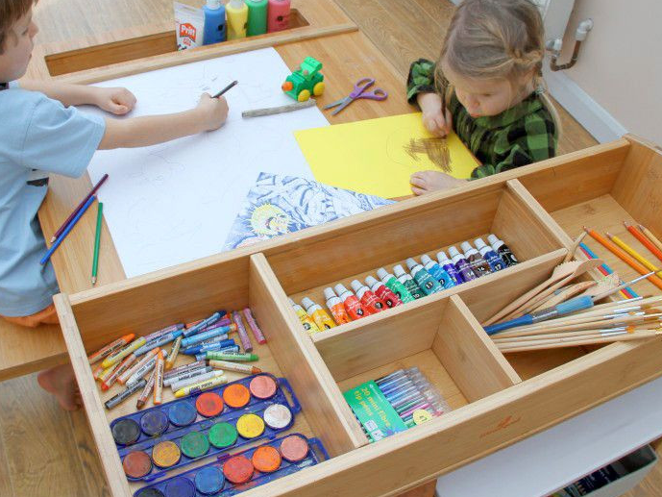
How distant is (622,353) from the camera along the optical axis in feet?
3.36

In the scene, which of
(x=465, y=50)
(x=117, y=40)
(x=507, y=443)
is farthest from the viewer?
(x=117, y=40)

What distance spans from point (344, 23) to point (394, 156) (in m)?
0.48

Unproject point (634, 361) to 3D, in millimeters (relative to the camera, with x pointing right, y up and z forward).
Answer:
(452, -169, 1082)

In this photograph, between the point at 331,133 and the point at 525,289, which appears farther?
the point at 331,133

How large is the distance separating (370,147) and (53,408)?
1.04 metres

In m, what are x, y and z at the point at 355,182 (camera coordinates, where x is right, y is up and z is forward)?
(0.05, 0.13, 1.39)

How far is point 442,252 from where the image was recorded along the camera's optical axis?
129 cm

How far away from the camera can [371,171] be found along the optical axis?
4.65ft

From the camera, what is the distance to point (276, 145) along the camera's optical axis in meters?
1.45

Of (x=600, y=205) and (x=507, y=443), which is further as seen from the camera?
(x=600, y=205)

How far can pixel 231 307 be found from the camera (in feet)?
3.93

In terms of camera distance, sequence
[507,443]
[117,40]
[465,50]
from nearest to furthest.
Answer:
[507,443], [465,50], [117,40]

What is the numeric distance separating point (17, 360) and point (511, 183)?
0.99 metres

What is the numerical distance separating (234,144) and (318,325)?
0.48 meters

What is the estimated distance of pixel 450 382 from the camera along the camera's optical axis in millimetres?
1173

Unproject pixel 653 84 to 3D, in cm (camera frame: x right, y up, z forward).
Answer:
(109, 55, 242)

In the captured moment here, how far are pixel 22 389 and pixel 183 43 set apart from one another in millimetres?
966

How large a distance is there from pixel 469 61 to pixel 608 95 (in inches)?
58.7

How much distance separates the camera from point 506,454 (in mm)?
1109

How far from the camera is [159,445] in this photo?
103 cm

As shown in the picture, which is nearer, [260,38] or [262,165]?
[262,165]

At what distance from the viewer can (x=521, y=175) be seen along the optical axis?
130cm
